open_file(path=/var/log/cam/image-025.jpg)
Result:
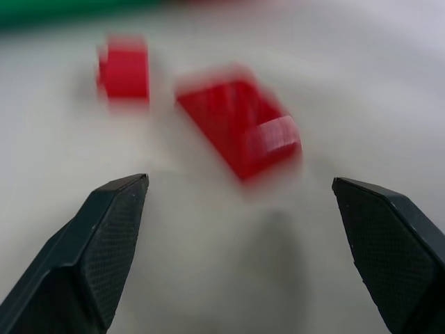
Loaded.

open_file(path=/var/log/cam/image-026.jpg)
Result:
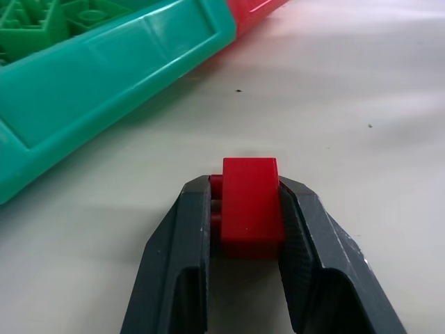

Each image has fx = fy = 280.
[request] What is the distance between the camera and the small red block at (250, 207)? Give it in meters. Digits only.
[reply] 0.081
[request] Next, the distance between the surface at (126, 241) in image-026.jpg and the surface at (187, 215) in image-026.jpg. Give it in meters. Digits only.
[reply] 0.039
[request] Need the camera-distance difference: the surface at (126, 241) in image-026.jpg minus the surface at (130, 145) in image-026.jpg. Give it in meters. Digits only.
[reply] -0.027
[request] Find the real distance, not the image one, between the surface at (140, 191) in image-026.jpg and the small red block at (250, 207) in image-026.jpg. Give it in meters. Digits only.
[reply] 0.049
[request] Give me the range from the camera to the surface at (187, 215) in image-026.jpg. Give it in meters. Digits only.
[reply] 0.069
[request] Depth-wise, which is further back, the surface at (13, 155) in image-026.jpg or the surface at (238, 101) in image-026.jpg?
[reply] surface at (238, 101) in image-026.jpg
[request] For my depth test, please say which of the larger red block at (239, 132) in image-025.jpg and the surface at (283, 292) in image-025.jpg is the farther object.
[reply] larger red block at (239, 132) in image-025.jpg
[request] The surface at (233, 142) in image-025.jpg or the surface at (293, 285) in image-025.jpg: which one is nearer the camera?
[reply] surface at (293, 285) in image-025.jpg
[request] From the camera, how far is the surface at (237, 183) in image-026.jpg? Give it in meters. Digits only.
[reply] 0.087
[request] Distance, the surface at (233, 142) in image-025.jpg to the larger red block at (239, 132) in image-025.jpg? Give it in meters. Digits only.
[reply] 0.005
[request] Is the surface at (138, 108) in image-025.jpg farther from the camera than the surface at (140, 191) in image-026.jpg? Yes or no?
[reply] yes
